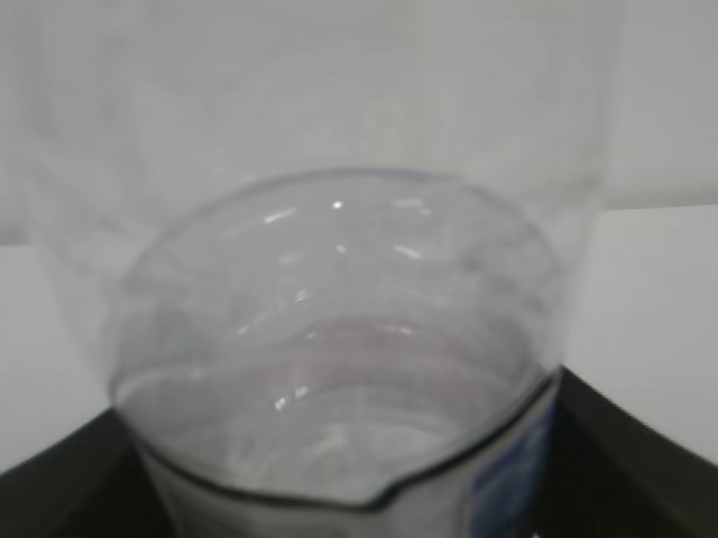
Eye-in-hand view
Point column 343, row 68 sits 11 inches from the camera.
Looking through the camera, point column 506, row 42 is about 11 inches away.
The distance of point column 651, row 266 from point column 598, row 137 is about 3 inches.
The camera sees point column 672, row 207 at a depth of 12 inches.
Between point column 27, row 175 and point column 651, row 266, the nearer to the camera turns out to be point column 651, row 266.
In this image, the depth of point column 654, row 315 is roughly 9 inches.
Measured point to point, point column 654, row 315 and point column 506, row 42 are 6 inches apart.
